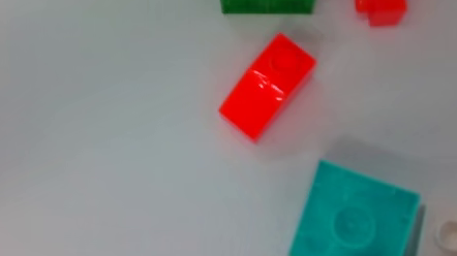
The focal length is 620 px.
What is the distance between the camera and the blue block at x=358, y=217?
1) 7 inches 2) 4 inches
1
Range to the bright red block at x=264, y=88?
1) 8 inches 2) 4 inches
1
